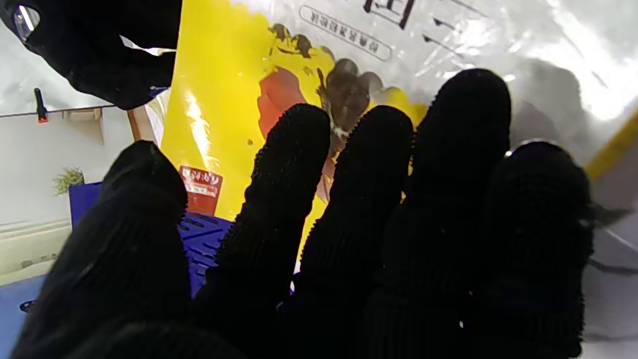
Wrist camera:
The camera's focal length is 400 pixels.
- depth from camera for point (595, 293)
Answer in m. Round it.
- About 0.10m.
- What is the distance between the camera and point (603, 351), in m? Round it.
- About 0.10m.
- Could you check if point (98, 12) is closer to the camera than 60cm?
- Yes.
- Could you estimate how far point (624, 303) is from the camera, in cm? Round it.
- About 9cm.
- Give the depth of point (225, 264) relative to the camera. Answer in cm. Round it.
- About 10cm.
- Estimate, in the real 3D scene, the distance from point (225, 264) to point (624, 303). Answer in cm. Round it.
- About 9cm.
